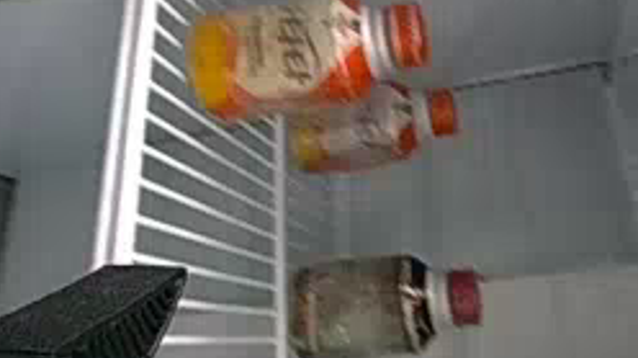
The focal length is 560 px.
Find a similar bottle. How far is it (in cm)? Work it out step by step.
Position in the image: (371, 135)
Edge pixels: (297, 157), (454, 99)
Apparent size = √((454 − 297)² + (157 − 99)²) = 167 px
True size ≈ 12.7 cm
Distance from the camera = focal length × true size / apparent size = 560 × 12.7 / 167 = 42.6 cm
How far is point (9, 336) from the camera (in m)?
0.112
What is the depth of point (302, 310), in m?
0.373
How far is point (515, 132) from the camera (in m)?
0.560
